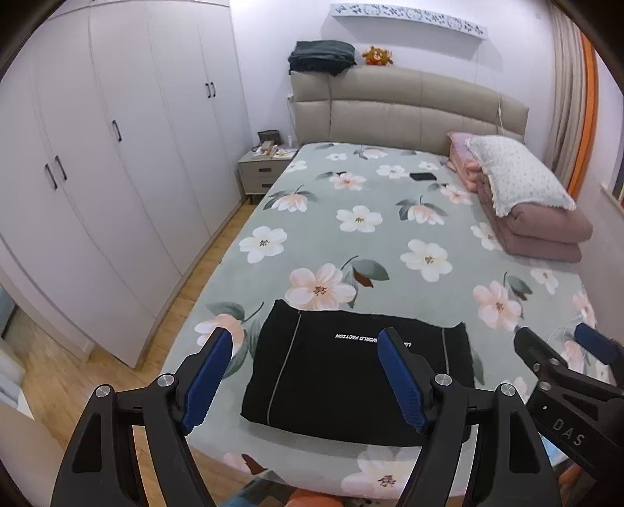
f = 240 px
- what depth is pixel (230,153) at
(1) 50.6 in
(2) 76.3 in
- (2) 76.3 in
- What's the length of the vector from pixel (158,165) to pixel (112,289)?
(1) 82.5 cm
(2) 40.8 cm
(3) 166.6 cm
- (1) 82.5 cm
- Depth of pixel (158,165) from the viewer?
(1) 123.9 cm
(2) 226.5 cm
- (1) 123.9 cm
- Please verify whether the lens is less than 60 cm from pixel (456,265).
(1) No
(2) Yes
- (1) No
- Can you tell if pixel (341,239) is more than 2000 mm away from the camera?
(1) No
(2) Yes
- (1) No
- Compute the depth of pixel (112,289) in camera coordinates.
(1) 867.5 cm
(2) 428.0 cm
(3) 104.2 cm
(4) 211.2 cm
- (3) 104.2 cm
